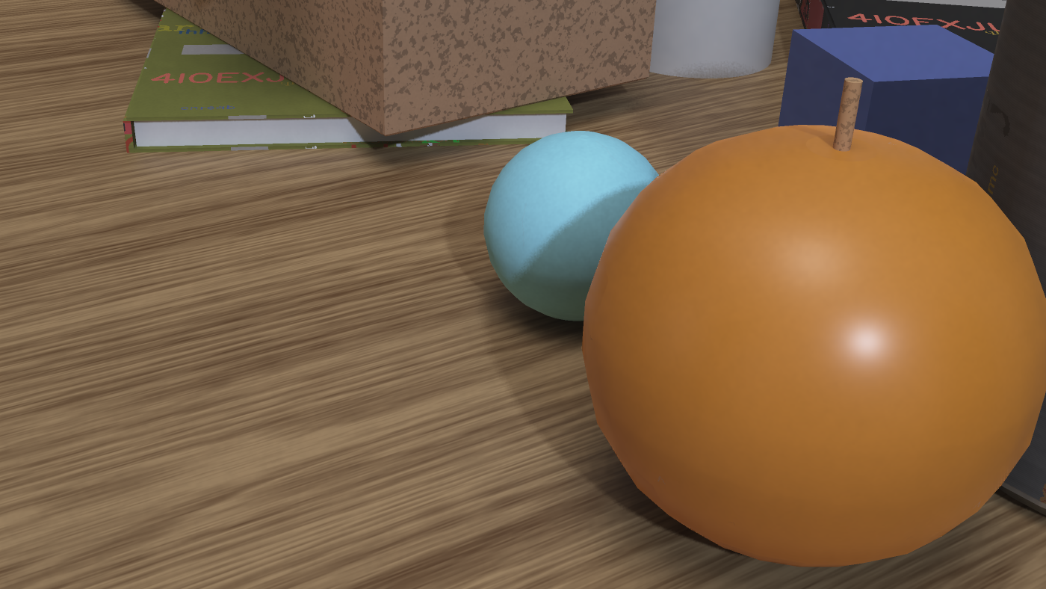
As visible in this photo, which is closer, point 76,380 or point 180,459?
point 180,459

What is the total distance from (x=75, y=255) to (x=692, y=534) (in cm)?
16.0

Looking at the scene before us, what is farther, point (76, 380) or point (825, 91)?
point (825, 91)

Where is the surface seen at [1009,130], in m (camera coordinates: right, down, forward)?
(0.078, -0.026, 0.190)

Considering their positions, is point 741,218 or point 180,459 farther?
point 180,459

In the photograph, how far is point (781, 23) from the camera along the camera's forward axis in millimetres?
470

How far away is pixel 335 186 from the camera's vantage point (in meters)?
0.31

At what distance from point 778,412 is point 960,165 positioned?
161mm

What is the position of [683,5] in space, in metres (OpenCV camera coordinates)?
(0.053, -0.096, 0.394)

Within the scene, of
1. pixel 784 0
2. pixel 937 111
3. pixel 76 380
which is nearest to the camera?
pixel 76 380

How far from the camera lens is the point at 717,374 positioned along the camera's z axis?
15.7cm

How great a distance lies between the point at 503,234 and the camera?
0.24 metres

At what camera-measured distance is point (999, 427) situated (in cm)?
15.9

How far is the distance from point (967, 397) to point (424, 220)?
0.548 ft

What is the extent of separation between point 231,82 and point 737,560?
0.23 meters

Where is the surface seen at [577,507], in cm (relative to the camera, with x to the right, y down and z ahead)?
(0.9, 3.6, 20.0)

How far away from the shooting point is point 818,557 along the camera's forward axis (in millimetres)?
169

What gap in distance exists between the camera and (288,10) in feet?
1.12

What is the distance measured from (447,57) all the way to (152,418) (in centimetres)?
14.1

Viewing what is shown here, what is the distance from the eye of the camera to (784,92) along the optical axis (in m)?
0.32

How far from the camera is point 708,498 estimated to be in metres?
0.17

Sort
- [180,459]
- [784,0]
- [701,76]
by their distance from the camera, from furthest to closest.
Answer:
[784,0] → [701,76] → [180,459]
